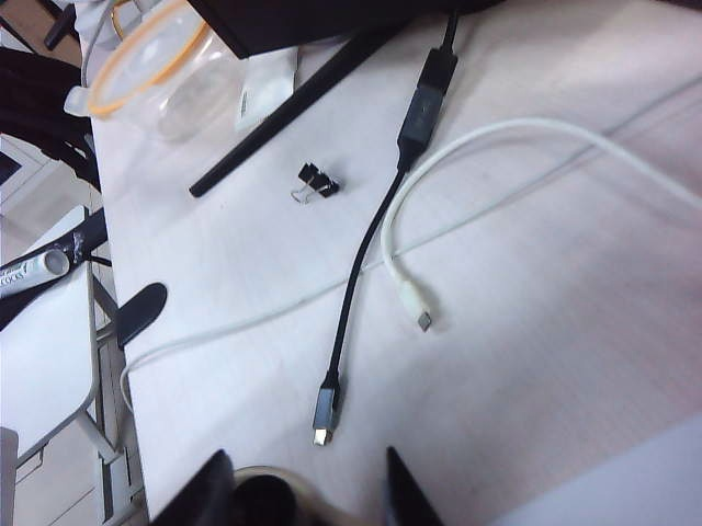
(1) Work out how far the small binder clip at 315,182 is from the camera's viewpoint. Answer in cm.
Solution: 34.2
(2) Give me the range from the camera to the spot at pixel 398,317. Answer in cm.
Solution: 27.1
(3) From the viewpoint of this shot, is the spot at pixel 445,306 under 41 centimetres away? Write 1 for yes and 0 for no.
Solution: 1
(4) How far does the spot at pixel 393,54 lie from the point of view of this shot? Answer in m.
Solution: 0.404
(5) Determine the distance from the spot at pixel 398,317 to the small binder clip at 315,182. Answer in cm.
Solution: 12.2
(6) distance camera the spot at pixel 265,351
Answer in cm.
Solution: 30.8
